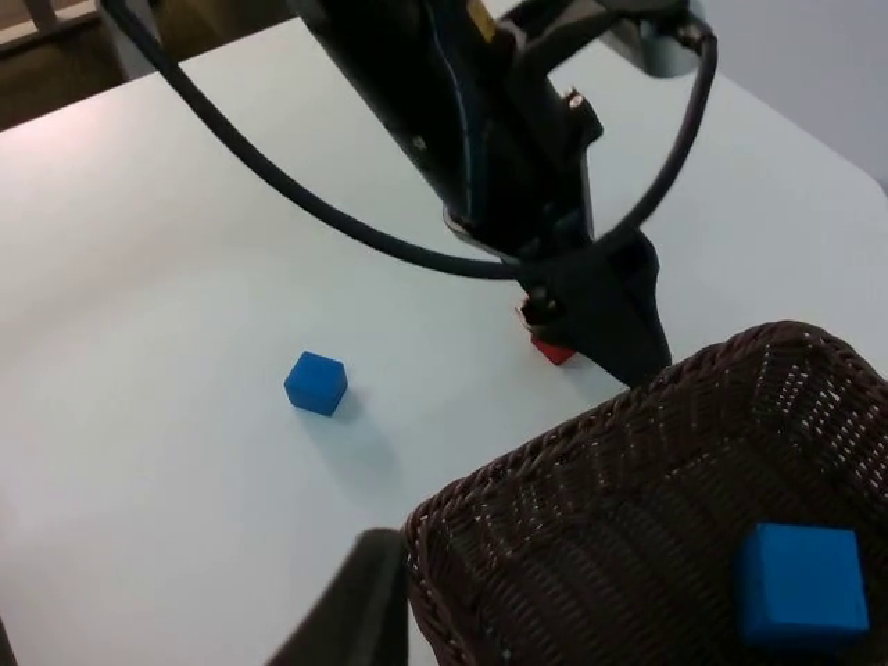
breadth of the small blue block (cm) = 3.8
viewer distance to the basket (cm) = 47.0
